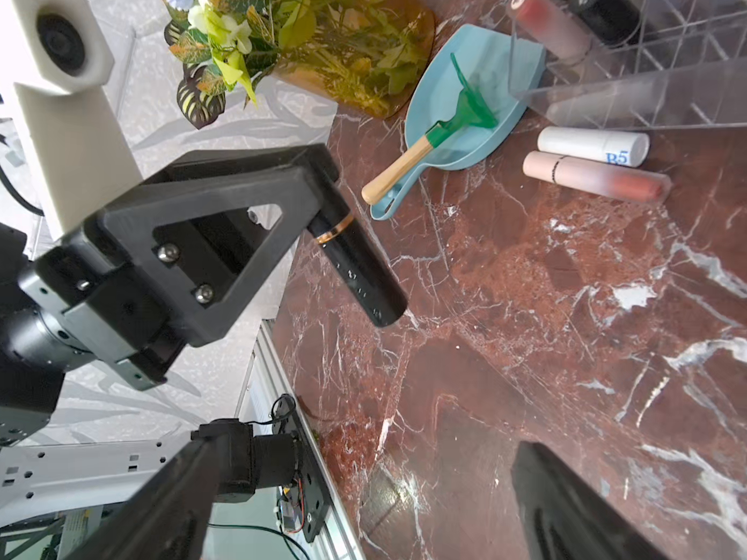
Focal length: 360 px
Give me the range from the camera to the black lipstick at pixel <356, 273>.
A) 7.3 centimetres
B) 15.2 centimetres
Answer: B
For the fingers to point straight at the black lipstick at pixel <356, 273>, how much horizontal and vertical travel is needed?
Answer: left by 0.3 centimetres; up by 1.1 centimetres
